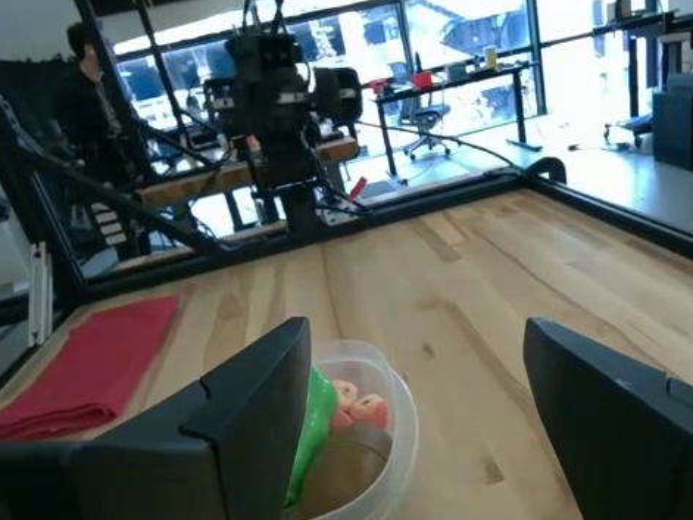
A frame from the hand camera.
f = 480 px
The depth of the tupperware near (x=402, y=420) is 28.6 centimetres.
The camera sees the surface at (x=377, y=168) at a depth of 434.9 centimetres.
Going straight from the surface at (x=302, y=299) to the surface at (x=377, y=168) covers 387.9 centimetres.
